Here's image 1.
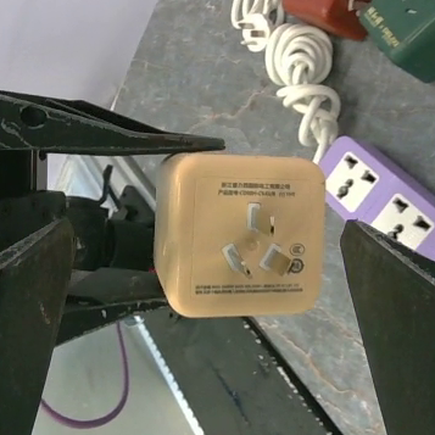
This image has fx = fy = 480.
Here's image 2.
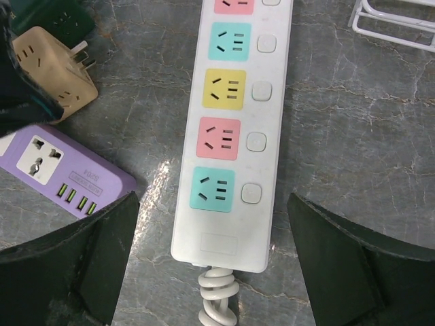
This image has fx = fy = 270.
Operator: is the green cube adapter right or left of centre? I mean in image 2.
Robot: Left
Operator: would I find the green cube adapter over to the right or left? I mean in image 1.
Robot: Right
